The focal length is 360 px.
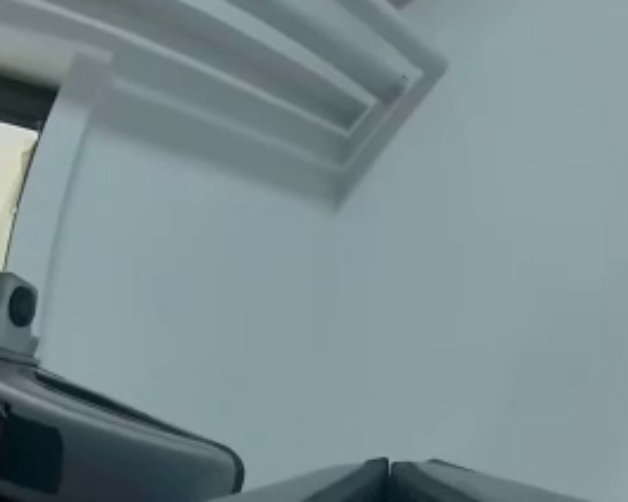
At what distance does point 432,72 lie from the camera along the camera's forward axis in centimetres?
126.3

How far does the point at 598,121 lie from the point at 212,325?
1340 millimetres

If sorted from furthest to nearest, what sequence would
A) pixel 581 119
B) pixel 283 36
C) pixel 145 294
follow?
pixel 283 36 > pixel 145 294 > pixel 581 119

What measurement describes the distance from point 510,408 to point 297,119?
1.39 m

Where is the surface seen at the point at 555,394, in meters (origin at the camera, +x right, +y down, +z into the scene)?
(0.550, 0.330, 0.666)

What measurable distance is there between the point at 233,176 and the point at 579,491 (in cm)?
145.4

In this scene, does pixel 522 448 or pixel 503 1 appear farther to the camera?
pixel 503 1

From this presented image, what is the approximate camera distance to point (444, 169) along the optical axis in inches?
44.37

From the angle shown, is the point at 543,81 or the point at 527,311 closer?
the point at 527,311

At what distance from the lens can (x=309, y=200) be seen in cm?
154.0

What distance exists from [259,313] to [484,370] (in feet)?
2.72

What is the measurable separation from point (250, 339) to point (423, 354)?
0.64 meters

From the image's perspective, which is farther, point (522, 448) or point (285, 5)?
point (285, 5)

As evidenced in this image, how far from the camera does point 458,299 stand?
961 mm

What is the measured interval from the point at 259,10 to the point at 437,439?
147.6cm

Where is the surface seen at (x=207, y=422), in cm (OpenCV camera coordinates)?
(-38.8, 58.8, 117.3)

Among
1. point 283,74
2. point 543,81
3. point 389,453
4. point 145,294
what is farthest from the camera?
point 283,74

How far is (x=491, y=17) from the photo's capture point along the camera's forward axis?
43.40 inches

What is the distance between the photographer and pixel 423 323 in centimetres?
104.8

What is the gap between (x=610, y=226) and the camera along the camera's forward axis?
0.65m

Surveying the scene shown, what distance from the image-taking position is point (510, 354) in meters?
0.79

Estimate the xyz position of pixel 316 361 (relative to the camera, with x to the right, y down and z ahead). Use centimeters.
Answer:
(0.2, 45.1, 143.3)

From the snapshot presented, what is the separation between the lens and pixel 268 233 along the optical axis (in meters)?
1.42
